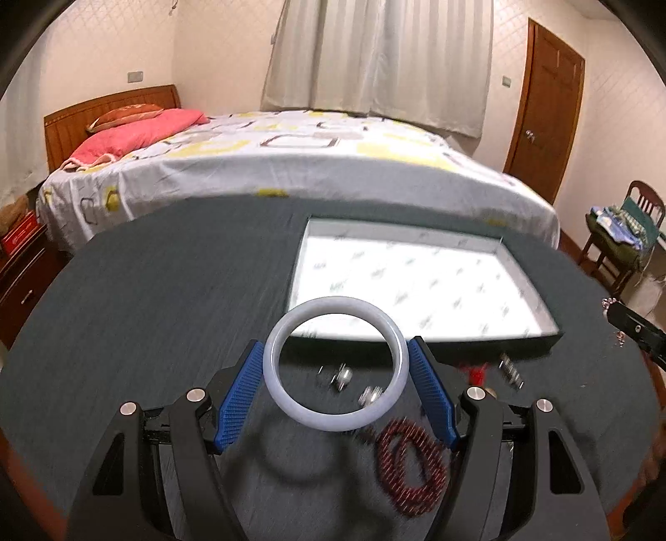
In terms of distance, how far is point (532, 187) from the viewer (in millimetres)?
1803

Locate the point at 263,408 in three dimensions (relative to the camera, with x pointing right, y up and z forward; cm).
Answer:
(-5.9, -10.6, 18.4)

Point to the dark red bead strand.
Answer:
[410,464]

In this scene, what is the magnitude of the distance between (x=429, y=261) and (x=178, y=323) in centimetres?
33.7

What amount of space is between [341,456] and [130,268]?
38.2cm

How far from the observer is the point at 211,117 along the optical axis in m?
1.477

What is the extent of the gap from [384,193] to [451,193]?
0.167m

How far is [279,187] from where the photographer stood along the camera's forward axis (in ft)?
1.816

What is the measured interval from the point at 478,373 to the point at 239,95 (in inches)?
86.28

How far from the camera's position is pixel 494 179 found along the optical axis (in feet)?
1.872

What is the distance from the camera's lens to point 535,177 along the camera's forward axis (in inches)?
68.03

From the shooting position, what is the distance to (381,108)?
5.020 feet

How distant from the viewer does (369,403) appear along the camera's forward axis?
0.190 meters

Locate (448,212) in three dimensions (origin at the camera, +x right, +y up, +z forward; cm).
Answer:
(27.2, 15.9, 56.3)

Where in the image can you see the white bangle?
(335,363)

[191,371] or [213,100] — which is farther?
[213,100]

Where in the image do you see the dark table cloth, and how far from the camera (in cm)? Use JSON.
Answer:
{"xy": [166, 291], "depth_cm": 27.3}

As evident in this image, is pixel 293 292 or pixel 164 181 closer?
pixel 293 292

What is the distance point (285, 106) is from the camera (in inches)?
60.65

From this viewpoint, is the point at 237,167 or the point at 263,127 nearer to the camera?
the point at 237,167
